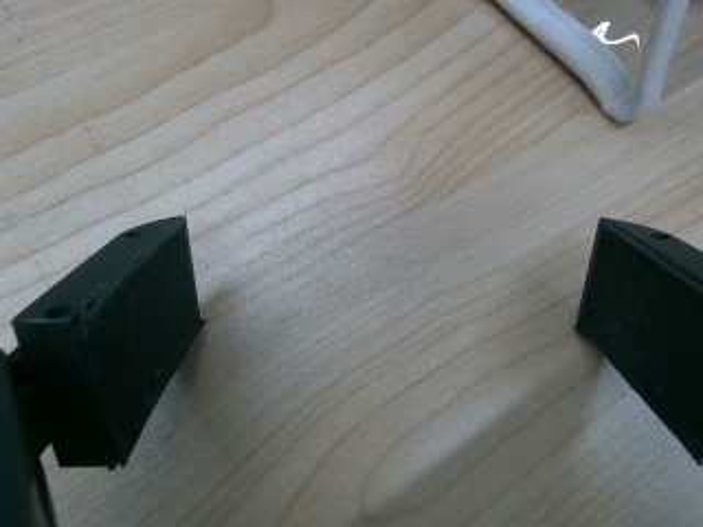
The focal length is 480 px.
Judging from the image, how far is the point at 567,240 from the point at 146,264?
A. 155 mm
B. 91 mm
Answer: B.
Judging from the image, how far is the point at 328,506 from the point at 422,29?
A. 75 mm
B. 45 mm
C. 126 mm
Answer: C.
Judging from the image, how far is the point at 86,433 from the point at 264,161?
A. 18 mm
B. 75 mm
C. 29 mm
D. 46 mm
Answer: B.
